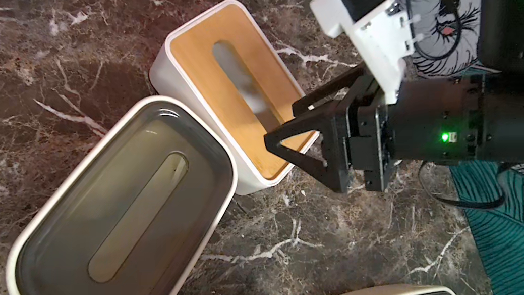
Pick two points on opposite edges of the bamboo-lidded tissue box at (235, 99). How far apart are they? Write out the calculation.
Real size ~ 18.1 cm
Edge pixels: (184, 25), (287, 172)
Size in the image = sqrt((287 - 184)**2 + (172 - 25)**2) = 179 px
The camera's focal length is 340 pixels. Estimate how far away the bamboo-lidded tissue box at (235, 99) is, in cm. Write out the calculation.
Depth = focal length * real size / size in the image = 340 * 18.1 / 179 = 34.4 cm
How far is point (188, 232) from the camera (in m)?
0.292
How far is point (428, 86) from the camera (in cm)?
24.1
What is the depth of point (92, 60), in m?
0.354
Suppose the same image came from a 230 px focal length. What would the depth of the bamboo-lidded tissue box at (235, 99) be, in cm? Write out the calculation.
Depth = focal length * real size / size in the image = 230 * 18.1 / 179 = 23.3 cm
